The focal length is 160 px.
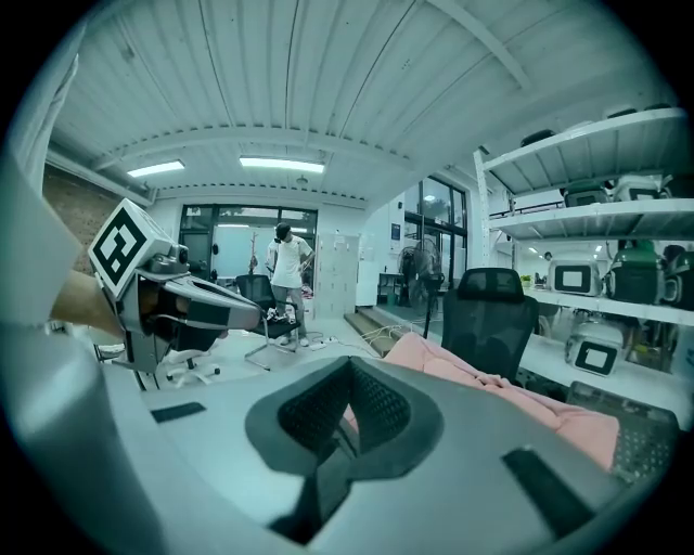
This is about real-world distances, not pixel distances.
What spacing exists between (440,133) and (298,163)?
198.5cm

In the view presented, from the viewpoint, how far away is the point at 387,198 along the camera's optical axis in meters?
3.343

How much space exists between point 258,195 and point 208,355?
3.452 meters

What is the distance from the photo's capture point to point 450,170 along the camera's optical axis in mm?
5039

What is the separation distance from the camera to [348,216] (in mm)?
4065

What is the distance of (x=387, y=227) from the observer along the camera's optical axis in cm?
441.9

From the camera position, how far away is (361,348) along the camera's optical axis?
89.43 inches

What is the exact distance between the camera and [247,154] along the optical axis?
2112 mm

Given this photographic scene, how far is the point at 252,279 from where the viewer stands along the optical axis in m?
1.806

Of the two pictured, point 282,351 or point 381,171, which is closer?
point 282,351

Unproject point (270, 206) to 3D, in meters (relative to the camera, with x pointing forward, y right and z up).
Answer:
(3.735, -2.022, 1.758)

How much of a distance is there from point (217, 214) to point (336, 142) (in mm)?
3489

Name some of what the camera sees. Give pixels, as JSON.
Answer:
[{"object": "seat", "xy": [522, 401]}]

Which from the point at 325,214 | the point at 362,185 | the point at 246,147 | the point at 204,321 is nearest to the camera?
the point at 204,321

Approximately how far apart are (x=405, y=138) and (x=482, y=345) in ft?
8.316

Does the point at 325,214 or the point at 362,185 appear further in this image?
the point at 325,214

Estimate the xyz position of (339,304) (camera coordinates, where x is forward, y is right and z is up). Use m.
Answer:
(3.672, -0.236, -0.643)

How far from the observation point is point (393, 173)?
2756 millimetres
